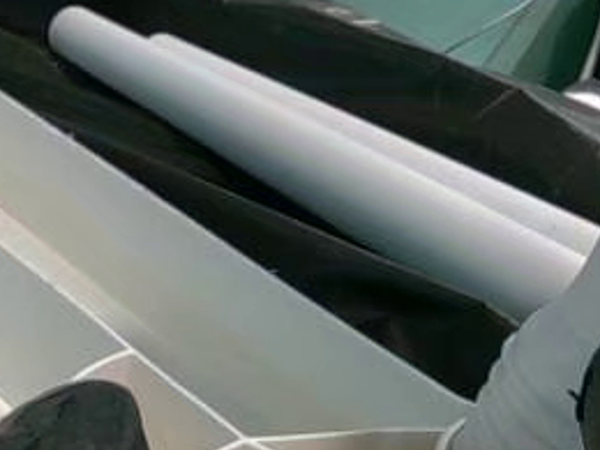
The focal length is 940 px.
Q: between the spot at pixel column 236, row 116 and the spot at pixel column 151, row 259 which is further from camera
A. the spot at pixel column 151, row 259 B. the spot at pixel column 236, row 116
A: B. the spot at pixel column 236, row 116
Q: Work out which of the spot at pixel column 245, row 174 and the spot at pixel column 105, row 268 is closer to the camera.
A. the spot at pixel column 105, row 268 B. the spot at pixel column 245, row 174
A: A. the spot at pixel column 105, row 268
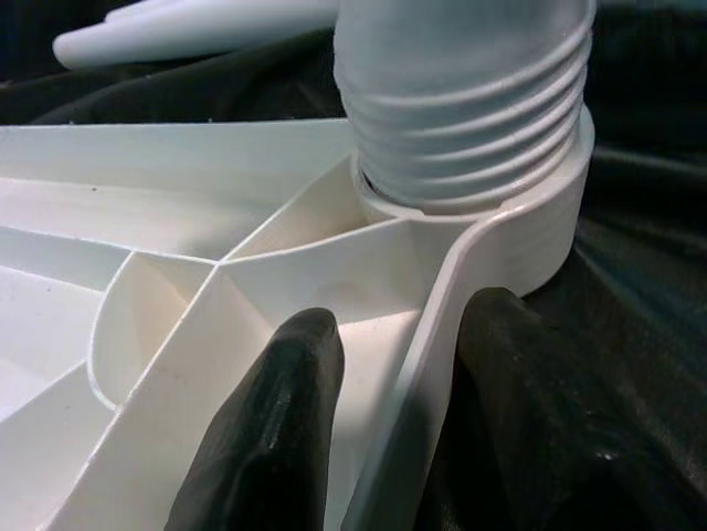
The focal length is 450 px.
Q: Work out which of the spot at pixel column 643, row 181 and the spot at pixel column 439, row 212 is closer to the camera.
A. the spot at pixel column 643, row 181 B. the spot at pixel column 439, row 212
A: B. the spot at pixel column 439, row 212
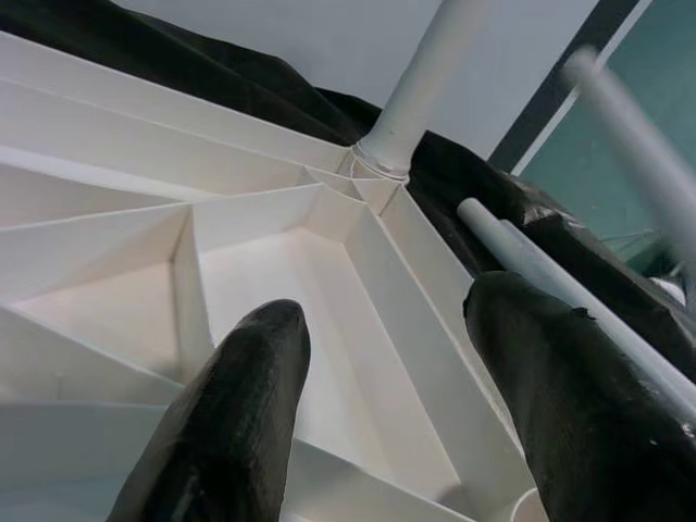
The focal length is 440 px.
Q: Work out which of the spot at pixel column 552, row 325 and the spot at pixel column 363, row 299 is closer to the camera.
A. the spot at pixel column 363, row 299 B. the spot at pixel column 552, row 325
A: B. the spot at pixel column 552, row 325
